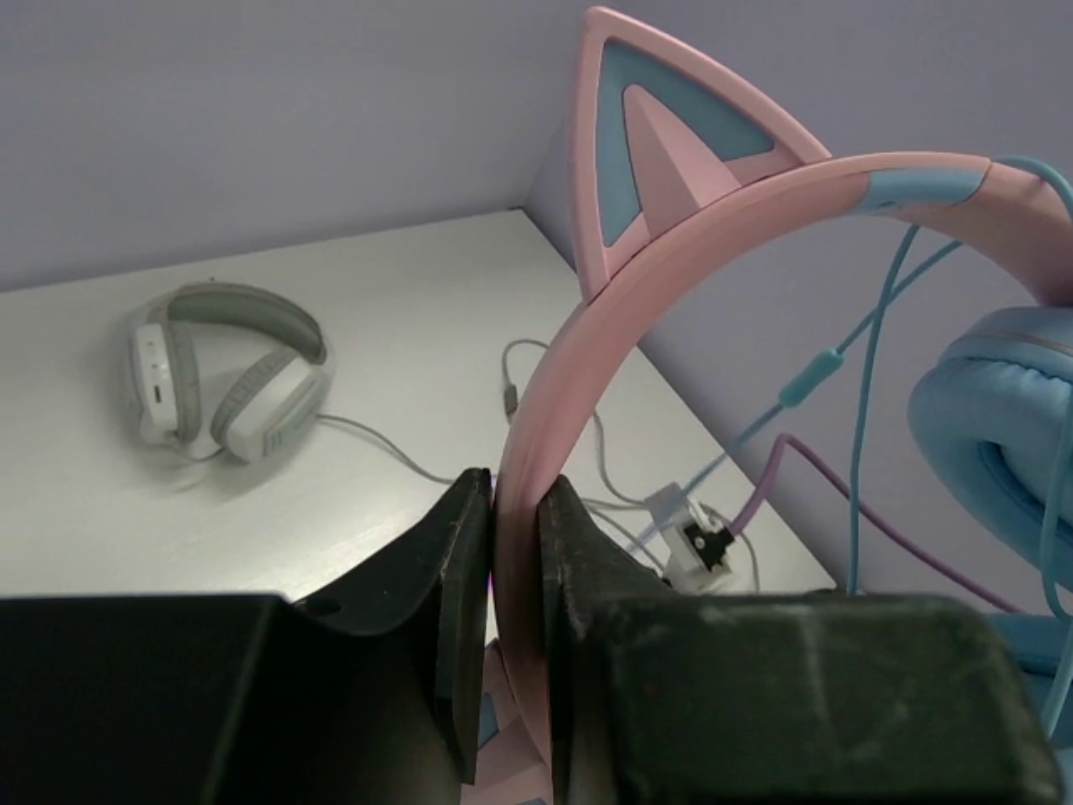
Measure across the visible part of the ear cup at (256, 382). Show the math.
Actual span ≈ 9.9 cm
Edges: (212, 435), (287, 347)
Span in the image = √((287 − 212)² + (435 − 347)²) = 116 px
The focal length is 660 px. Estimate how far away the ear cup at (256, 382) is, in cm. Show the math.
Distance = focal length × actual span ÷ span in the image = 660 × 9.9 ÷ 116 = 56.3 cm
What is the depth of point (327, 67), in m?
0.64
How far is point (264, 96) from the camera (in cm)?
62.1
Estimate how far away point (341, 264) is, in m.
0.80
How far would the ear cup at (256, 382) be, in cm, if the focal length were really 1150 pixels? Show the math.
Distance = focal length × actual span ÷ span in the image = 1150 × 9.9 ÷ 116 = 98.1 cm
